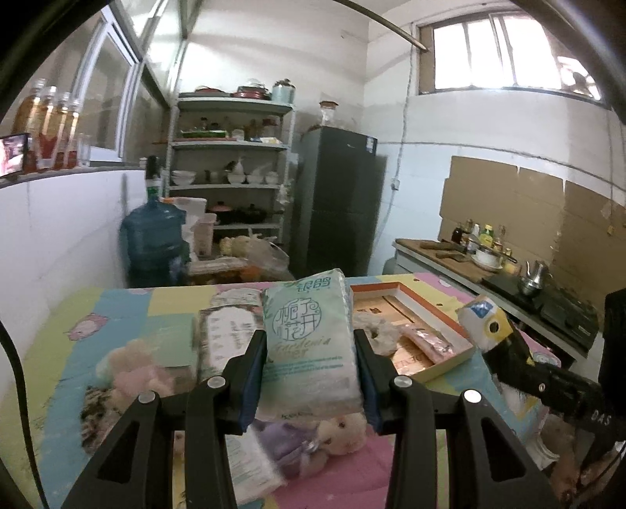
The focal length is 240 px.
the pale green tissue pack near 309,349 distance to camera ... 10.1 cm
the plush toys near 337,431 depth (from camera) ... 16.4 cm
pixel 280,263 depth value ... 114.6 cm
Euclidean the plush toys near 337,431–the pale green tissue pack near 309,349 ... 11.6 cm
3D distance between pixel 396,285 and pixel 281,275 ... 76.9 cm
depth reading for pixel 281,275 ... 118.5 cm
